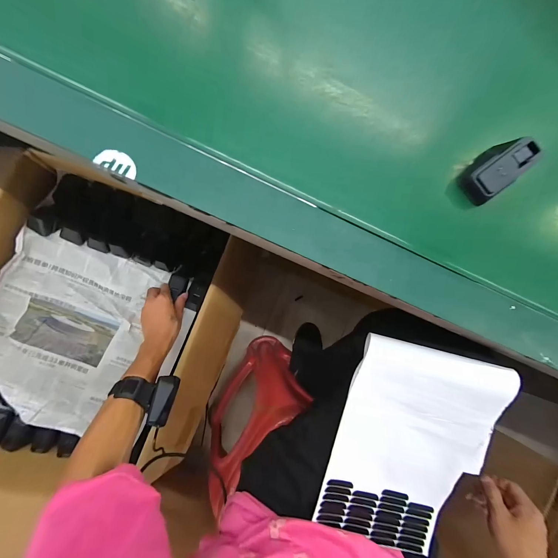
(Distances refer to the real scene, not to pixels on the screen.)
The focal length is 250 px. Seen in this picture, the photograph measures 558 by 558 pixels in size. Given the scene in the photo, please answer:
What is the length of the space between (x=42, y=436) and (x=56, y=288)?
1.029ft

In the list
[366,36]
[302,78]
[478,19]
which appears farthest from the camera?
[302,78]

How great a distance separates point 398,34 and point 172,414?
134.9 centimetres

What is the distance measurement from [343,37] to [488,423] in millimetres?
1299

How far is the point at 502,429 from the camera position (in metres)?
1.121

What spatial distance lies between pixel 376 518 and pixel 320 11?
1.466m

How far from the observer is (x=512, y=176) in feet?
0.872

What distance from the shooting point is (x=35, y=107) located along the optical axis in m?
0.434

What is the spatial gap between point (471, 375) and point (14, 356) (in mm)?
781

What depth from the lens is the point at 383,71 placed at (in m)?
0.967

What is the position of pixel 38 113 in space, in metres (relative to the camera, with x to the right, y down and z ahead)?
(-0.414, -0.284, 0.439)

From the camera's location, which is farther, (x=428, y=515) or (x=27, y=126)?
(x=27, y=126)

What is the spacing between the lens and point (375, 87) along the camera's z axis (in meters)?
1.014

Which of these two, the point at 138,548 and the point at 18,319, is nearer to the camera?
the point at 138,548

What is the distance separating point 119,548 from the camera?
8.52 inches

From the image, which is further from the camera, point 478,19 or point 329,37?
point 329,37

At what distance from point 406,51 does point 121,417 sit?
1.314m

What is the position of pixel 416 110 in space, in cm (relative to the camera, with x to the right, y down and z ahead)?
(51.0, -62.7, 94.9)

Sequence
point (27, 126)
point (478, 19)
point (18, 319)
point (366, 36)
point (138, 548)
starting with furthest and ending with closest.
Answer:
1. point (366, 36)
2. point (478, 19)
3. point (18, 319)
4. point (27, 126)
5. point (138, 548)

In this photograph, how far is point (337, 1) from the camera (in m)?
0.926

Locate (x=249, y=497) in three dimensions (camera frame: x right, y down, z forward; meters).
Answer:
(-0.042, 0.313, 0.365)

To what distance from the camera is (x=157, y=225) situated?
555mm

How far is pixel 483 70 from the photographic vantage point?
735 mm
